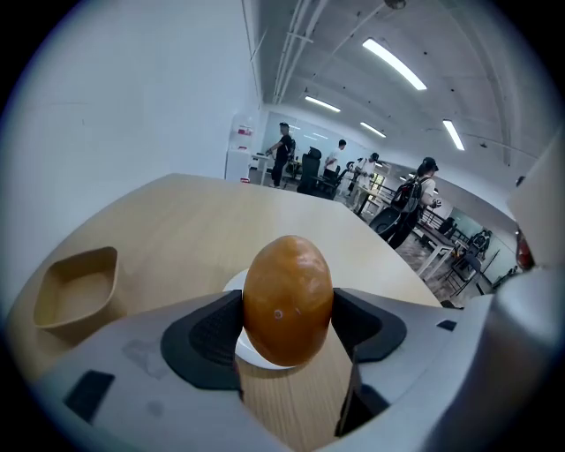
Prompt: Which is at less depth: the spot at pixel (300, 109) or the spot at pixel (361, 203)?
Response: the spot at pixel (361, 203)

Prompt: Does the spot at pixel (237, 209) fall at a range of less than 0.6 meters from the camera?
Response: yes

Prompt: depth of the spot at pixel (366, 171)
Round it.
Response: 2.8 meters

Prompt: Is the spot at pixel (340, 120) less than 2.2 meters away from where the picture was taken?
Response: no

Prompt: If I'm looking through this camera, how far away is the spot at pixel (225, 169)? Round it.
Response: 1.6 meters

